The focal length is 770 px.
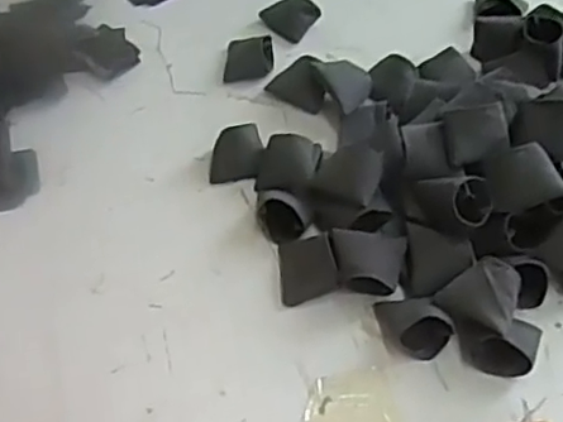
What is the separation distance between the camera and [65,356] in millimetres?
437

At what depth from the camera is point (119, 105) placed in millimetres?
564

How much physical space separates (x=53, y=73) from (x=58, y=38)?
0.038m

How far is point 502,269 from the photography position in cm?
43.4

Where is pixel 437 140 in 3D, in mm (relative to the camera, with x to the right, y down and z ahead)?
(96, -43, 476)

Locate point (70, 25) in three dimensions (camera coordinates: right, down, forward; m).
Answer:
(-0.168, -0.147, 0.600)

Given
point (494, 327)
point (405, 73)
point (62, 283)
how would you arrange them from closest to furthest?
point (494, 327) → point (62, 283) → point (405, 73)

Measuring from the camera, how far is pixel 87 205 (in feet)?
1.658

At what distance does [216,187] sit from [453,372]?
0.633ft

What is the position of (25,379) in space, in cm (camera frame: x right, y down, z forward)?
(-14.4, 9.5, 42.7)

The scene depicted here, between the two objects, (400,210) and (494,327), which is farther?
(400,210)

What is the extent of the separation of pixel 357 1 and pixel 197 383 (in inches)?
14.54

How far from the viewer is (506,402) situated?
0.425m

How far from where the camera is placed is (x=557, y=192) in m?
0.457

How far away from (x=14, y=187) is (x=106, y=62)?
0.132 meters

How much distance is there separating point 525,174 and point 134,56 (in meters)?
0.310

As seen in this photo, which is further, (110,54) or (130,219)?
(110,54)

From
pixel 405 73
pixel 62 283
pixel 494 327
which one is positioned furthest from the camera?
pixel 405 73

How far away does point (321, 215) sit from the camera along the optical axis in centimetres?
48.4

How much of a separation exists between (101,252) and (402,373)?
7.83 inches

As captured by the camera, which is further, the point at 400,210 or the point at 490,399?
the point at 400,210

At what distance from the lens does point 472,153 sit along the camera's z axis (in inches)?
18.43

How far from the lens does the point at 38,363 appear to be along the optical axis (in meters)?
0.434
